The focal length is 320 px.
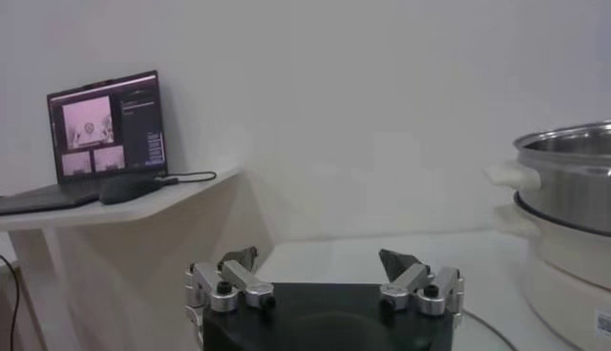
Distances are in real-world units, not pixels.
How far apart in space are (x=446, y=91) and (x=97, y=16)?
87.3 centimetres

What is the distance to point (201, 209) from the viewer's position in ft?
2.69

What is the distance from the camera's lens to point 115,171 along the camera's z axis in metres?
0.82

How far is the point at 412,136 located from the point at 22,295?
122.1 cm

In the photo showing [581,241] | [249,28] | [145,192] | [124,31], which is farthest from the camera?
[124,31]

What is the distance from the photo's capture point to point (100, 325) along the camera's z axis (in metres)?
0.98

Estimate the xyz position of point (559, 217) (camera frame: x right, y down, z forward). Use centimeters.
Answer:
(26.2, 4.2, 32.1)

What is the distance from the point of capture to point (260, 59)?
71.7cm

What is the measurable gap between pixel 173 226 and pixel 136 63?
43.4 centimetres

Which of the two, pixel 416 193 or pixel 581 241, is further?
pixel 416 193

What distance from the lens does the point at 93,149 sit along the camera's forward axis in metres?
0.83

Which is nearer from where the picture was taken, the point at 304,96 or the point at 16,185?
the point at 304,96

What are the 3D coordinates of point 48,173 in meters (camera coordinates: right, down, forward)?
(-0.771, -0.011, 0.925)

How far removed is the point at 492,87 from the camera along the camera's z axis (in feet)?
2.01

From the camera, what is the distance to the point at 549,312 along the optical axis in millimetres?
363

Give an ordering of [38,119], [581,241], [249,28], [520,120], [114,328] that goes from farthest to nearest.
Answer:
[114,328], [38,119], [249,28], [520,120], [581,241]

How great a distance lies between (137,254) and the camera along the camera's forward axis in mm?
894

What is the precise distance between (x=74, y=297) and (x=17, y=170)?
43.1 centimetres

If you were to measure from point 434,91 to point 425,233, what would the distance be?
12.09 inches

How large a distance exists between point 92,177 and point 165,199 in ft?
1.58

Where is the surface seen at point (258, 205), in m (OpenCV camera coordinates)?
(-0.122, 0.071, 0.784)

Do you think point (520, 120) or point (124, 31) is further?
point (124, 31)

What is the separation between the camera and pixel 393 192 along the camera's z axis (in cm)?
69.7
